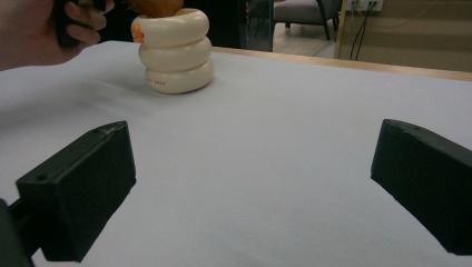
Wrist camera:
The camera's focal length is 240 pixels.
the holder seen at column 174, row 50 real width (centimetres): 9.8
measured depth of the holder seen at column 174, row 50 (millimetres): 308
